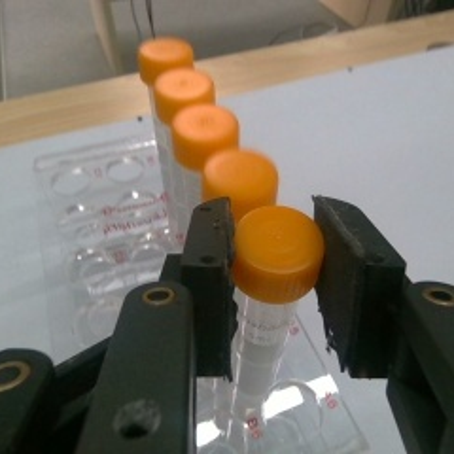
[request] How about the orange cap at [279, 237], does it exceed 7.5 mm across?
Options: No | Yes
[reply] Yes
[request] Depth of the sample tube at [205, 122] from the viewer?
Options: 124 mm | 221 mm | 70 mm | 393 mm
[reply] 124 mm
[request] Estimate the distance from the camera to the orange cap at [279, 237].
Options: 658 mm | 88 mm | 172 mm | 336 mm
[reply] 88 mm
